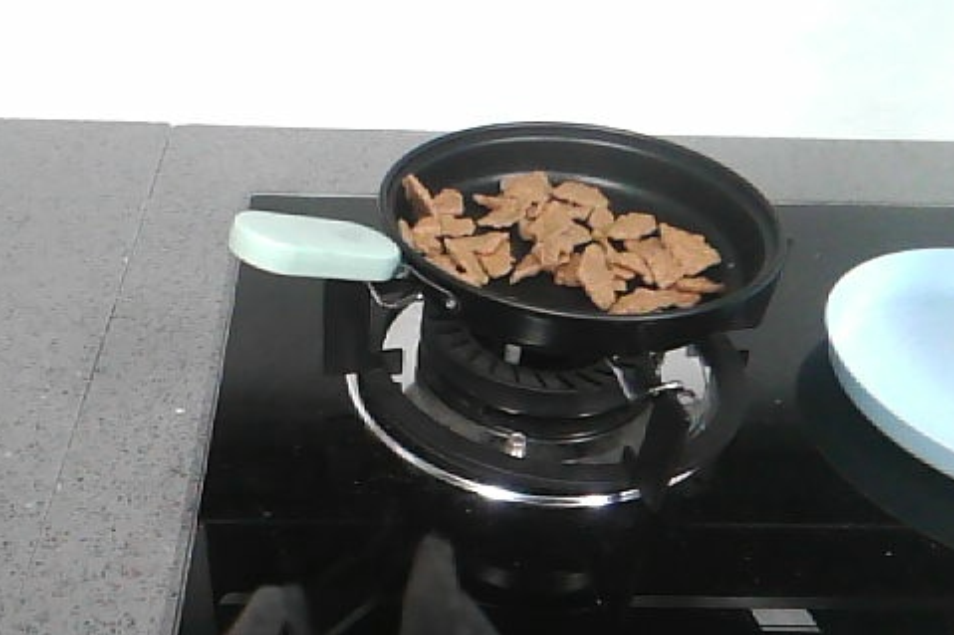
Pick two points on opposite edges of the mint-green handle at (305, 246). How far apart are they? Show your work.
True size ≈ 6.1 cm
Edge pixels: (231, 239), (401, 257)
Size in the image = √((401 − 231)² + (257 − 239)²) = 171 px
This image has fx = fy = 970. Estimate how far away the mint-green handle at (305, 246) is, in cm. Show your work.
Distance from the camera = focal length × true size ÷ size in the image = 970 × 6.1 ÷ 171 = 34.6 cm
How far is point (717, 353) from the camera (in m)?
0.46
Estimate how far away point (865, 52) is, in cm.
64.2
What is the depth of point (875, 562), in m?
0.38
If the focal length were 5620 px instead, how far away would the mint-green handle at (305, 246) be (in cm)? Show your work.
Distance from the camera = focal length × true size ÷ size in the image = 5620 × 6.1 ÷ 171 = 200.5 cm
